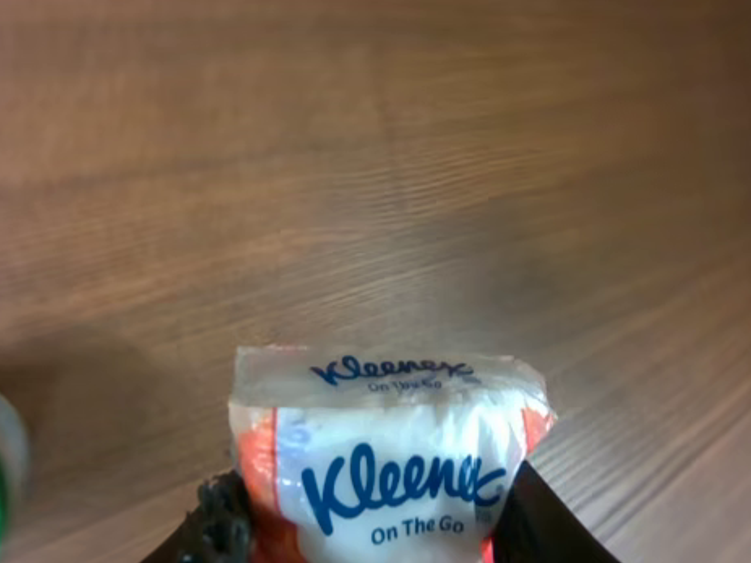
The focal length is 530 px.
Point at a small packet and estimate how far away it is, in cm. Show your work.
Pixel: (386, 437)
Edge pixels: (239, 461), (521, 461)
Size in pixels = 521 - 239 = 282 px
True size ≈ 3.9 cm
Distance = focal length · true size / size in pixels = 530 · 3.9 / 282 = 7.3 cm
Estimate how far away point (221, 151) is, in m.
0.248
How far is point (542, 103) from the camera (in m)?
0.355
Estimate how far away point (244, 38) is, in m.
0.255
